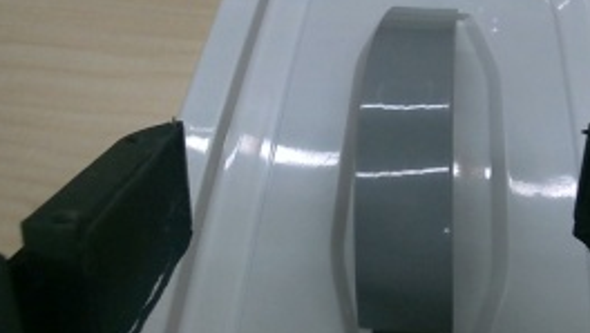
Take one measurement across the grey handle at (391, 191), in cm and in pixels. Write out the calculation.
True span: about 2.4 cm
Opposite edges: (353, 191), (452, 192)
Span in the image = sqrt((452 - 353)^2 + (192 - 191)^2) = 99 px
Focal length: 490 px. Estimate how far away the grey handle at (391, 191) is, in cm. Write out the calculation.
Depth = focal length * true span / span in the image = 490 * 2.4 / 99 = 11.9 cm
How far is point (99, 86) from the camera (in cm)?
19.4
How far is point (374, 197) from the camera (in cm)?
12.0
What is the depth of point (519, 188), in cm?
15.4
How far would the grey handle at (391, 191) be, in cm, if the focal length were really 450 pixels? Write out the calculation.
Depth = focal length * true span / span in the image = 450 * 2.4 / 99 = 10.9 cm
